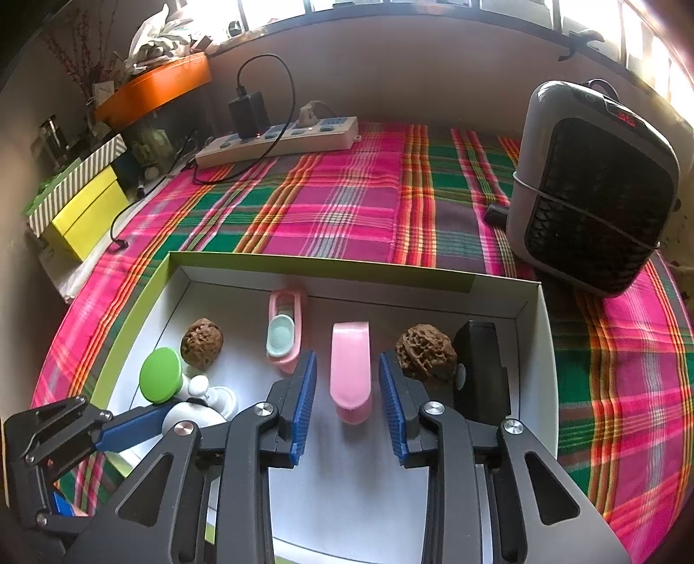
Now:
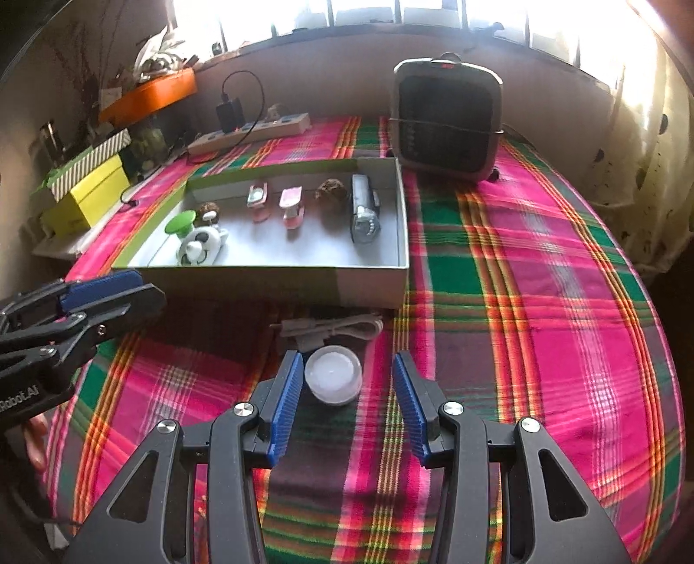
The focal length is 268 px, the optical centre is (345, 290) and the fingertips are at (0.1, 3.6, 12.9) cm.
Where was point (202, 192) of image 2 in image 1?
[197, 272]
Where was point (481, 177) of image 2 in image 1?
[615, 295]
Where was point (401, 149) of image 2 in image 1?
[527, 238]
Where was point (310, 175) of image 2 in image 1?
[380, 285]
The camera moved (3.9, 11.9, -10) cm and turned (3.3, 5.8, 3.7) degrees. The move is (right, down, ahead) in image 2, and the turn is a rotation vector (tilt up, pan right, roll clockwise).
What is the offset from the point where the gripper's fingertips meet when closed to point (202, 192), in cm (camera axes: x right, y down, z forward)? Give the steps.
Same point in image 1: (197, 272)
Lens distortion: too large to triangulate
Depth ≈ 26.7 cm
Right of the camera ≈ -16.8 cm
Down from the camera ≈ -11.5 cm
Offset = (right, down, depth) − fingertips = (-16.8, -11.5, 26.7) − (0.1, 3.6, 12.9) = (-16.9, -15.1, 13.8) cm
Between the fingers? no
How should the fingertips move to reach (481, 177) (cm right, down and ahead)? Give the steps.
Same point in image 1: (615, 295)
Lens distortion: too large to triangulate
Depth ≈ 23.9 cm
Right of the camera ≈ 14.5 cm
Down from the camera ≈ -12.1 cm
Offset = (right, down, depth) − fingertips = (14.5, -12.1, 23.9) − (0.1, 3.6, 12.9) = (14.4, -15.7, 11.0) cm
Between the fingers? no
